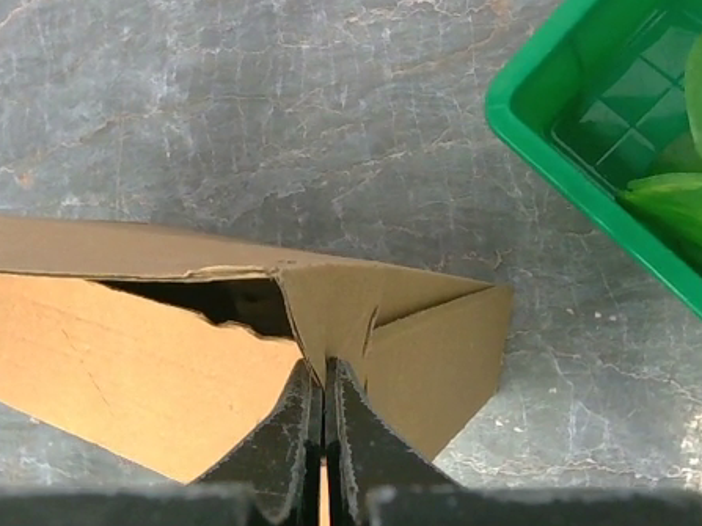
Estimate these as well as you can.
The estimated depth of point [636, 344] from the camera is 0.305m.
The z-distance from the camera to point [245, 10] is 0.411m.
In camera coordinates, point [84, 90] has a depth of 0.472m.
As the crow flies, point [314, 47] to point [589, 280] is 0.215m.
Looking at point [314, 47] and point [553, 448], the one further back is point [314, 47].
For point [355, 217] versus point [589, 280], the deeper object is point [355, 217].
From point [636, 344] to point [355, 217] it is 0.168m.
